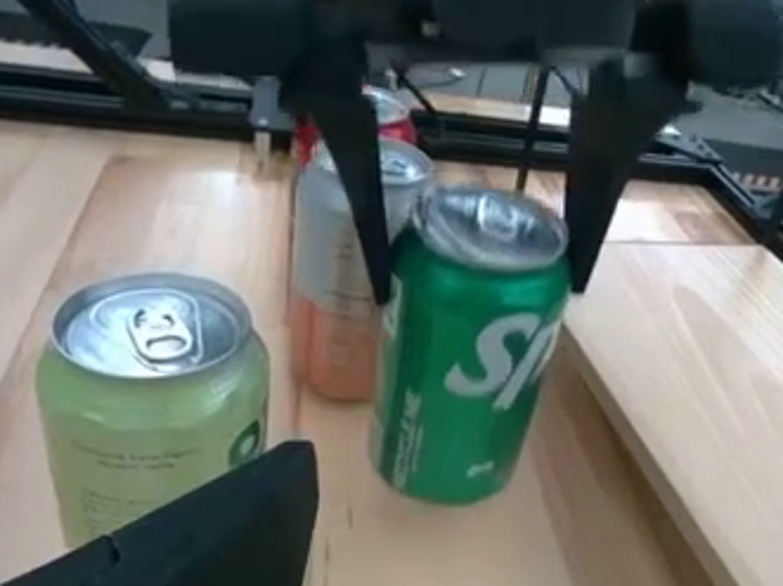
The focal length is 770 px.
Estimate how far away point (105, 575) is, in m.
0.066
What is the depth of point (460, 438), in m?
0.296
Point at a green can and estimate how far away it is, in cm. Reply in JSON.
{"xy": [474, 308], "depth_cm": 25.9}
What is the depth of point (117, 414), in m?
0.210
